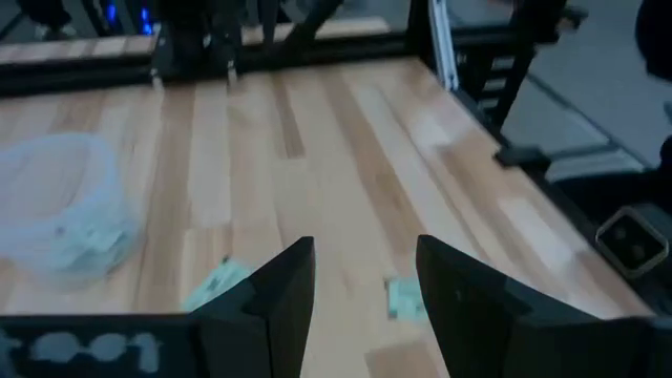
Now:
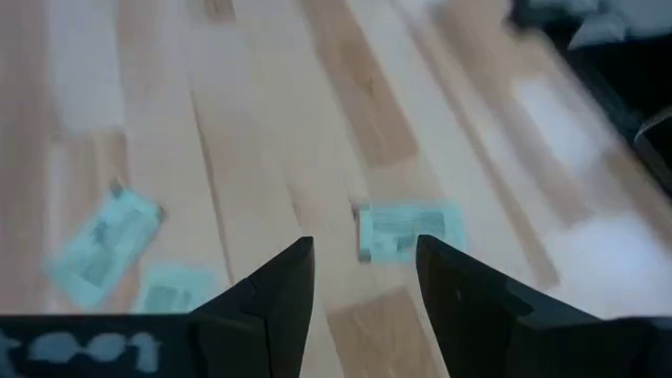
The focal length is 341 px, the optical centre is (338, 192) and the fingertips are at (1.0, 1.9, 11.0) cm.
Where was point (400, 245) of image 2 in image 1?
[418, 306]
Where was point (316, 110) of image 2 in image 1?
[359, 217]
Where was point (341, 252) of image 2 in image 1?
[376, 311]
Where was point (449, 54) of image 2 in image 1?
[454, 181]
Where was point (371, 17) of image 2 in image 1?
[397, 155]
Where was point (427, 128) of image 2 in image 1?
[438, 230]
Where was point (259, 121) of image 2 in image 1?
[319, 222]
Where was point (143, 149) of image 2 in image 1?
[243, 235]
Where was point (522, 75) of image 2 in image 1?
[508, 196]
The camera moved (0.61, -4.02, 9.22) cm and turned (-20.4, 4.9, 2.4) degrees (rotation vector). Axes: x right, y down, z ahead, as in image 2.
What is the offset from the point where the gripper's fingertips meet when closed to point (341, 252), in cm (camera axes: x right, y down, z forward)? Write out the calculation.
In image 1: (376, 311)
Lens distortion: small
With the camera's turn undone = (376, 311) rotated by (20.4, -4.9, -2.4) degrees = (347, 184)
Parallax in y = 184 - 252 = -68 px
Pixels from centre = 184 - 192 = -8 px
Depth = (focal length × move down - pixels from centre × move ahead) / parallax = (341 × (-4.02) - (-8) × 9.22) / (-68) = (-1370.82 - (-73.76)) / (-68) = -1297.06 / (-68) = 19.1 cm
Right of the camera = (x - centre x) × depth / focal length = (341 - 338) × 19.1 / 341 = 0.2 cm
Down from the camera = (y - centre y) × depth / focal length = (252 - 192) × 19.1 / 341 = 3.4 cm
Offset = (right, down, depth) - fingertips = (0.2, 3.4, 19.1) - (1.0, 1.9, 11.0) = (-0.8, 1.5, 8.1) cm
Is that point where the fingertips would close? no
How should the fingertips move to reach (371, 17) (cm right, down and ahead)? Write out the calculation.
In image 1: (397, 155)
Lens distortion: small
With the camera's turn undone = (397, 155) rotated by (20.4, -4.9, -2.4) degrees = (367, 20)
Parallax in x = 367 - 371 = -4 px, too small to triangulate
Depth ≈ 27.6 cm
Right of the camera = (x - centre x) × depth / focal length = (371 - 338) × 27.6 / 341 = 2.7 cm
Down from the camera = (y - centre y) × depth / focal length = (17 - 192) × 27.6 / 341 = -14.2 cm
Offset = (right, down, depth) - fingertips = (2.7, -14.2, 27.6) - (1.0, 1.9, 11.0) = (1.7, -16.1, 16.6) cm
Is that point where the fingertips would close? no
